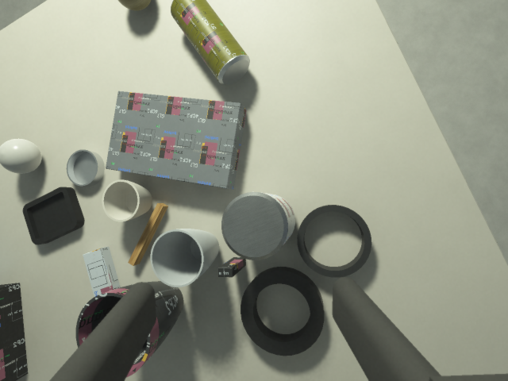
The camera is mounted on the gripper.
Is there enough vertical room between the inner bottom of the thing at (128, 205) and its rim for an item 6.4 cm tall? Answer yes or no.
no

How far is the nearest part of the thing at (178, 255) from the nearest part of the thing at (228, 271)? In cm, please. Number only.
1.3

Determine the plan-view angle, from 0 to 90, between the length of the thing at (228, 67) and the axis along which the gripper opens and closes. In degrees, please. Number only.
56

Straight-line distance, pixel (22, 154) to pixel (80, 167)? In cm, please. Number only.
8.2

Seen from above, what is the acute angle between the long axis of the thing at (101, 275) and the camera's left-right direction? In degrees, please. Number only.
71

